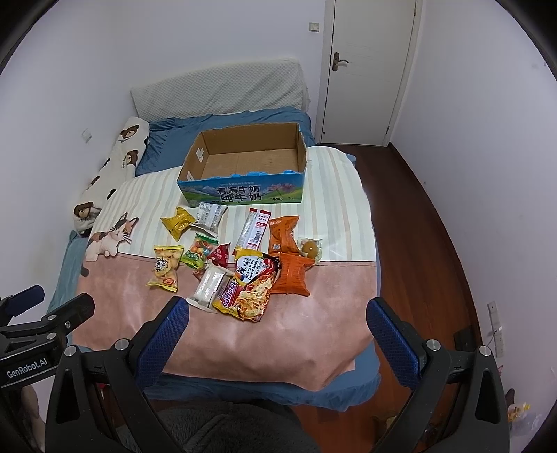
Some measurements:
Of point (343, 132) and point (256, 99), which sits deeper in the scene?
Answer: Point (343, 132).
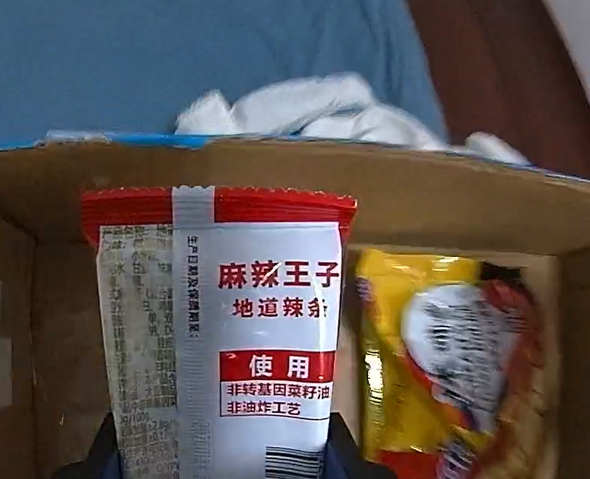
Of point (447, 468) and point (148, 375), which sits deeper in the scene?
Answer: Point (447, 468).
